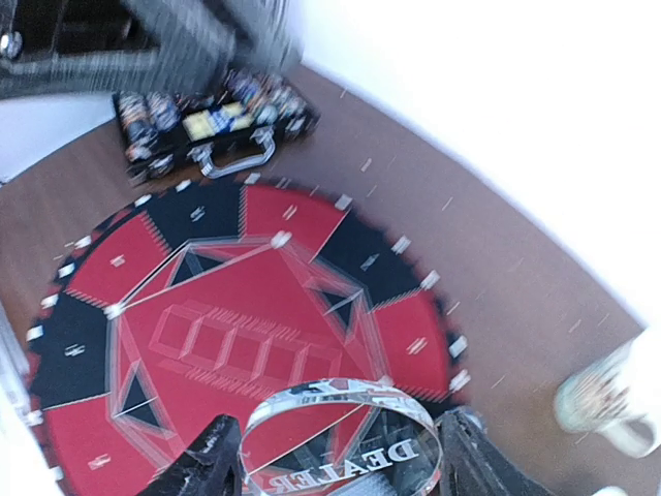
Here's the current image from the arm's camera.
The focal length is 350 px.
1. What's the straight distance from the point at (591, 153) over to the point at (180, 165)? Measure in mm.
The 3D distance between the point at (591, 153) and the point at (180, 165) comes to 616 mm.
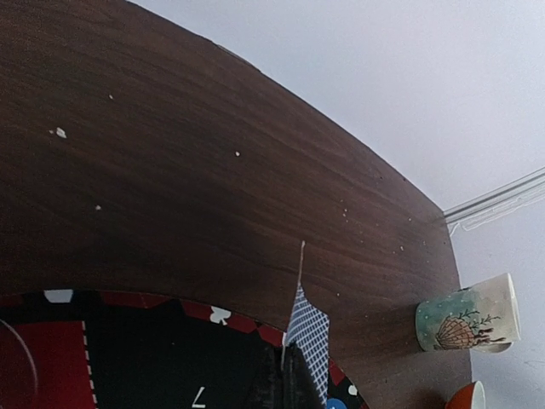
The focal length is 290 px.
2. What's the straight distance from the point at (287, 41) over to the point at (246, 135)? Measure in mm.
The 3D distance between the point at (287, 41) and the point at (246, 135) comes to 129 mm.
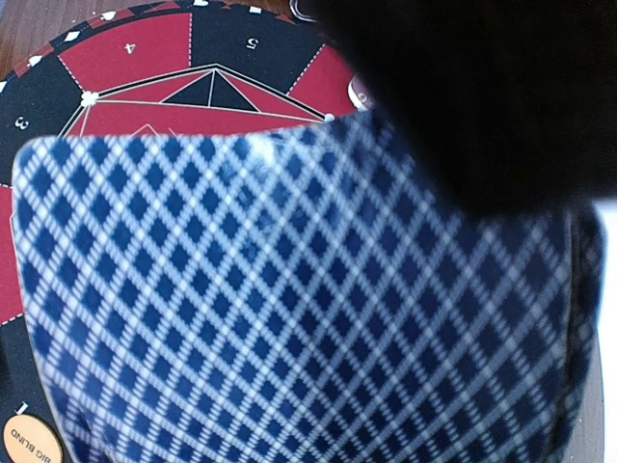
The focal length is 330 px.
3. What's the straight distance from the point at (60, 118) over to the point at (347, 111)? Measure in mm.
The 3D distance between the point at (60, 118) and the point at (347, 111) comes to 250 mm.
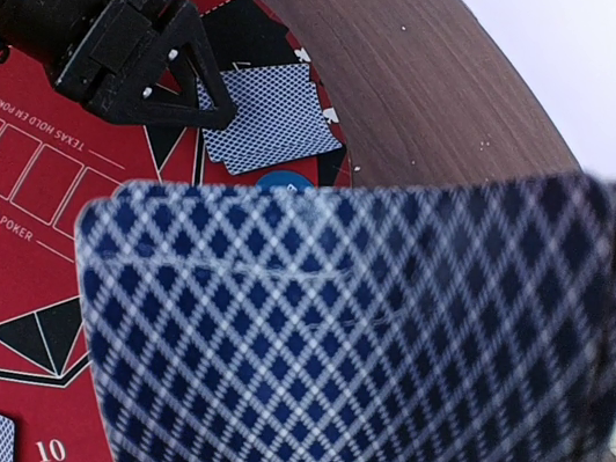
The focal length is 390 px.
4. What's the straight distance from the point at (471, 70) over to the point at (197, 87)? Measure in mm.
The 3D distance between the point at (471, 70) and the point at (197, 87) comes to 292 mm.
